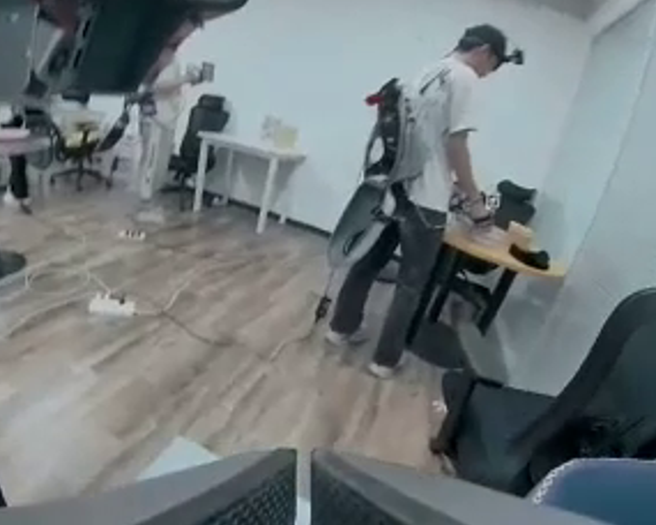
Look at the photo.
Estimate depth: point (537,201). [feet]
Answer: 8.7 feet.
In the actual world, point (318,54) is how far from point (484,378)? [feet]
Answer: 10.5 feet.
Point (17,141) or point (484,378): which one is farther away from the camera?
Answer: Point (17,141).
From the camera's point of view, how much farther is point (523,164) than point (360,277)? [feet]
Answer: 3.0 feet.
